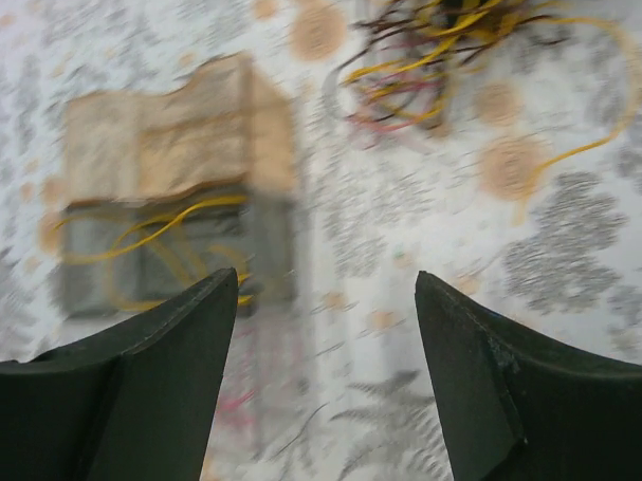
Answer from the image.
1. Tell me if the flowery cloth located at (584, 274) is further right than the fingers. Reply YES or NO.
YES.
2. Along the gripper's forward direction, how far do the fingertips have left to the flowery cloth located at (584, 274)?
5.1 centimeters.
